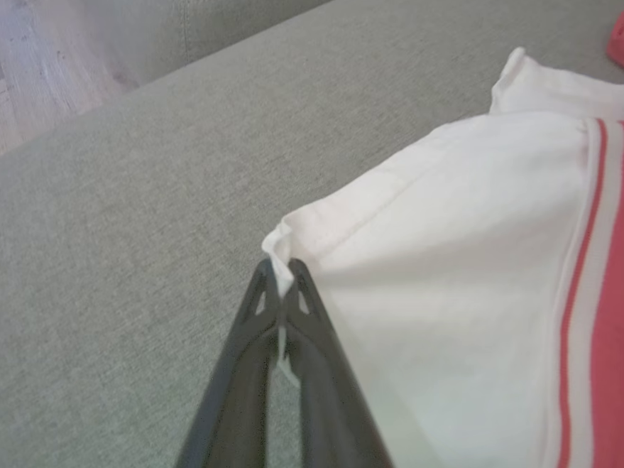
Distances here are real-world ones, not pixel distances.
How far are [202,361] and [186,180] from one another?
9.4cm

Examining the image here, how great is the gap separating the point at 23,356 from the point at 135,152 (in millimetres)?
117

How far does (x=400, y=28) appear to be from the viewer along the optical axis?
239 mm

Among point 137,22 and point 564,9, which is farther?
point 137,22

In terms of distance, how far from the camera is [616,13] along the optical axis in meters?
0.24

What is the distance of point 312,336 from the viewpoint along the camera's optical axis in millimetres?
76

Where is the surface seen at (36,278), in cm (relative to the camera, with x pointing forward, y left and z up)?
(15.2, 13.2, -2.1)

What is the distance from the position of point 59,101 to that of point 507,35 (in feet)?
2.85

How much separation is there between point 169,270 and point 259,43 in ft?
0.58

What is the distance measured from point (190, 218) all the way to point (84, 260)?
5.5 centimetres

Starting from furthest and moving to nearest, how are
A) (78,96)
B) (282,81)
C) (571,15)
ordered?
(78,96), (571,15), (282,81)

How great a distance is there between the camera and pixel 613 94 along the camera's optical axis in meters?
0.19

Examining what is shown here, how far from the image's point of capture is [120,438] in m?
0.12

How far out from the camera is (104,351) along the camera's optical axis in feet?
0.45

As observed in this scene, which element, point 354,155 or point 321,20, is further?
point 321,20

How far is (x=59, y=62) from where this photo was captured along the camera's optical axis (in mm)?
784

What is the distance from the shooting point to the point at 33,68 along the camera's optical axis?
775 millimetres

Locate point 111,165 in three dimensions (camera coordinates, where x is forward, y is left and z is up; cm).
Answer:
(18.7, 11.4, 3.9)

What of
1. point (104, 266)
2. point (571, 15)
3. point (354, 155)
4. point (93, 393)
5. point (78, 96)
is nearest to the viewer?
point (93, 393)

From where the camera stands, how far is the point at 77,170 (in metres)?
0.19

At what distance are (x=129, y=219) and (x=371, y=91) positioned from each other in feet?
0.50

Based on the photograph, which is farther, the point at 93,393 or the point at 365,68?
the point at 365,68

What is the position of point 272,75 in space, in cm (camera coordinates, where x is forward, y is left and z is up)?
(22.0, 2.6, 10.1)
